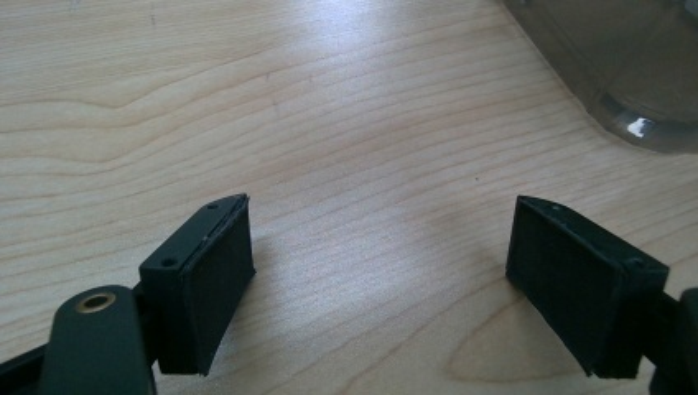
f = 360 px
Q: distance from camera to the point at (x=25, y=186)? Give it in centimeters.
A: The camera sees the point at (x=25, y=186) at a depth of 11.6 centimeters.
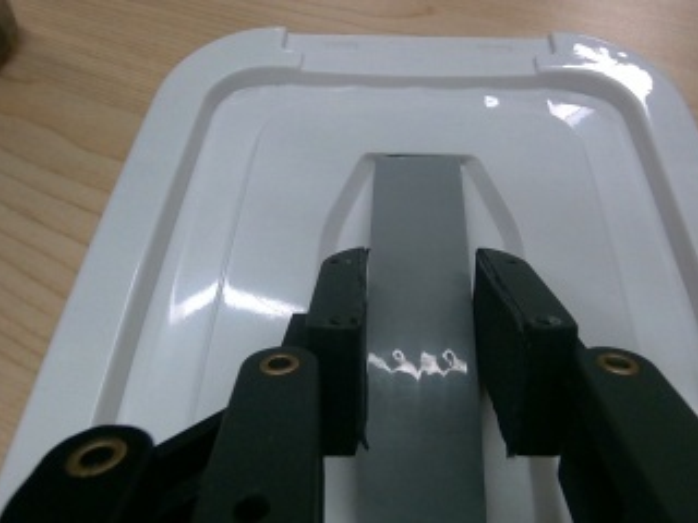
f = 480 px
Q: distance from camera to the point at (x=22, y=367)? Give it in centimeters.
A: The camera sees the point at (x=22, y=367) at a depth of 12.4 centimeters.
